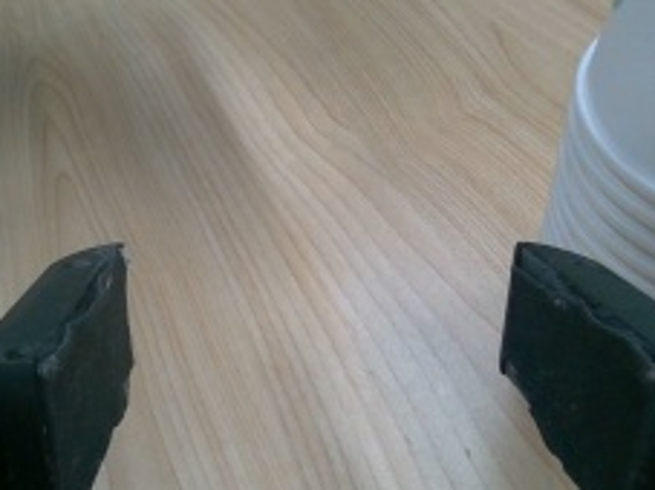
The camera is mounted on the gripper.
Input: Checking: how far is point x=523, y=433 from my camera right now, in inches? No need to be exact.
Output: 7 inches
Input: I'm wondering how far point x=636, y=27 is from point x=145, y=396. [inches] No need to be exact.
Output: 7 inches
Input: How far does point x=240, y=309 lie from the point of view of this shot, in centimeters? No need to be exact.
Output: 23 centimeters
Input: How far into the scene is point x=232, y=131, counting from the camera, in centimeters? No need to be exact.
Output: 30 centimeters
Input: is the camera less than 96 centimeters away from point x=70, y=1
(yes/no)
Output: yes
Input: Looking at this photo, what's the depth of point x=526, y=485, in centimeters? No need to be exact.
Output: 18 centimeters
